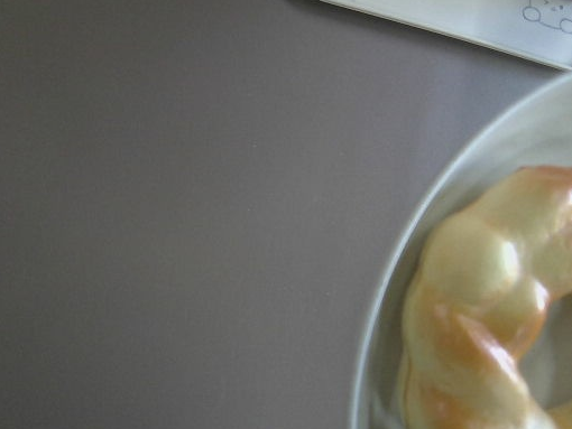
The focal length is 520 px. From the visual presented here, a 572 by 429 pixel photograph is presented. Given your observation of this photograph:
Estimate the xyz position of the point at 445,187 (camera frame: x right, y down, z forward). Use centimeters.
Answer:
(6.0, -1.0, 19.5)

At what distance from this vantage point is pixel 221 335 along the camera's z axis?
14.65 inches

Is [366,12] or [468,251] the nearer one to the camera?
[468,251]

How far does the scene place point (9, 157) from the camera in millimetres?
320

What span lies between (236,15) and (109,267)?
192mm

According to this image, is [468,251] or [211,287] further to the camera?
[211,287]

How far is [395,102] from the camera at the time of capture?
40.6cm

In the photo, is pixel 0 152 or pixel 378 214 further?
pixel 378 214

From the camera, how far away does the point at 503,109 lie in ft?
1.443

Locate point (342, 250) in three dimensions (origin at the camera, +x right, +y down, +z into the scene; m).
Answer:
(0.043, 0.027, 0.399)

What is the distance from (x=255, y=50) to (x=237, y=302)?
0.588 feet

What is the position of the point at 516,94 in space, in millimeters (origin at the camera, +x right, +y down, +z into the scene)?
(196, -102, 443)

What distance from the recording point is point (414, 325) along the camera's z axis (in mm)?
166

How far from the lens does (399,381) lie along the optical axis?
0.568 ft

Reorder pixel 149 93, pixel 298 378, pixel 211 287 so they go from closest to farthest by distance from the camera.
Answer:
1. pixel 149 93
2. pixel 211 287
3. pixel 298 378

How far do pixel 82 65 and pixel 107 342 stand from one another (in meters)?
0.180

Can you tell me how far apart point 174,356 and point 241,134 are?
0.162 metres

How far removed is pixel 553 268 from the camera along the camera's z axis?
0.547 feet

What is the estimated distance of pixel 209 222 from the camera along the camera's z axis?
1.193 ft

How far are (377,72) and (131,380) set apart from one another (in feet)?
0.936

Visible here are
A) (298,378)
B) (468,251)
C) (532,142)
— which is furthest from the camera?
(298,378)

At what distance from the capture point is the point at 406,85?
40.8 cm

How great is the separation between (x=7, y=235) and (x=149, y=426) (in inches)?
6.25
